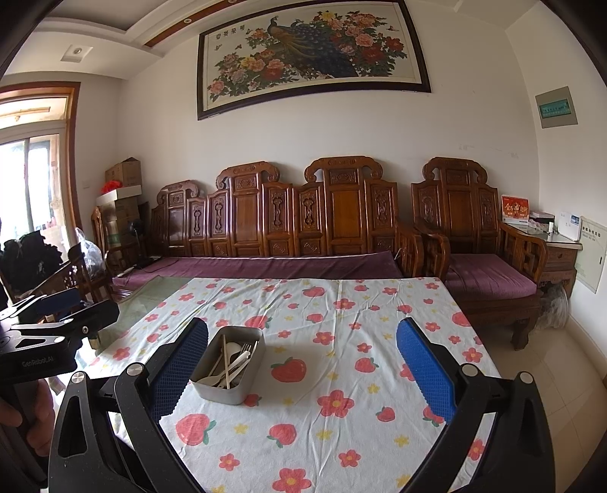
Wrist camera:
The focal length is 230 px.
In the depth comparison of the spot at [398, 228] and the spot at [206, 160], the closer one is the spot at [398, 228].
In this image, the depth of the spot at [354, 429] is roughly 0.3 m.
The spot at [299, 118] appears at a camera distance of 1.4 m.
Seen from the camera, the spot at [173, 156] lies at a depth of 1.7 m.
